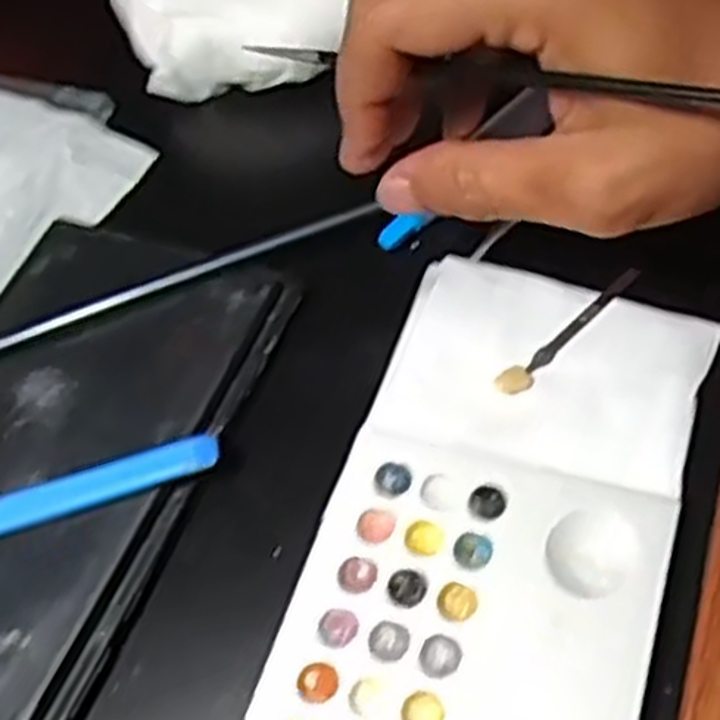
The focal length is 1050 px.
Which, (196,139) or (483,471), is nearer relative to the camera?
(483,471)

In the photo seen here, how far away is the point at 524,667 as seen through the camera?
27.0 centimetres

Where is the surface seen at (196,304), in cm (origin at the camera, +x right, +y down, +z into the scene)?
(-5.0, -1.9, 34.4)

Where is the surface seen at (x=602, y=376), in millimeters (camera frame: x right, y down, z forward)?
(74, 5, 316)

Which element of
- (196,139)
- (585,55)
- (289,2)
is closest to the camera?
(585,55)

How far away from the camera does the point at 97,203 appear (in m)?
0.39

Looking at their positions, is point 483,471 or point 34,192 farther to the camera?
point 34,192

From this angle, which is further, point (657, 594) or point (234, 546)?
point (234, 546)

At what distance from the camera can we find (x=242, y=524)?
1.035 ft

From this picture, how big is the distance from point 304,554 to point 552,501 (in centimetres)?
7.2

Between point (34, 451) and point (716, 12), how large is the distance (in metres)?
0.22

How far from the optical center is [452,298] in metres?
0.33

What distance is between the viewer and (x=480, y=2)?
236mm

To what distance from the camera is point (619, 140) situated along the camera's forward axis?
24.9 cm

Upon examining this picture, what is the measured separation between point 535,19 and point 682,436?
0.13 meters

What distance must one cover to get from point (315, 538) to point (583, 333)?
0.330ft

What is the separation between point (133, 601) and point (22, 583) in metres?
0.03

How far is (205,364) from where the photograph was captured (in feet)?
1.10

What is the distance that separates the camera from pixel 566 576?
0.919ft

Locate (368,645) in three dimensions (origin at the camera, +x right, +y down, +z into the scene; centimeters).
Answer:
(0.4, 7.1, 28.1)

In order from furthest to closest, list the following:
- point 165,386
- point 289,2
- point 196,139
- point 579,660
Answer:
point 196,139 > point 289,2 > point 165,386 > point 579,660

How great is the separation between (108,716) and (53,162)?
0.19 metres

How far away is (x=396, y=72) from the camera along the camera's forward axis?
0.838ft
